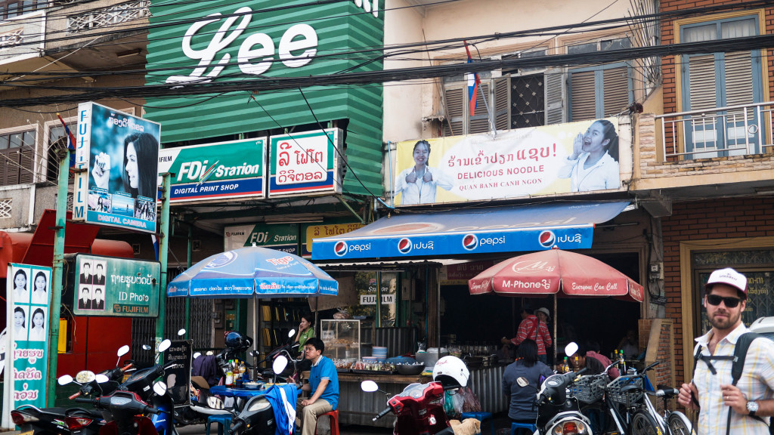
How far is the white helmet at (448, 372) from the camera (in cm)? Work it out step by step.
Endpoints: (432, 372), (469, 372)
Physical size ≈ 33.1 cm
Apparent size = 469 - 432 = 37 px
Focal length ≈ 750 px
Depth = focal length × physical size / apparent size = 750 × 33.1 / 37 = 670.9 cm
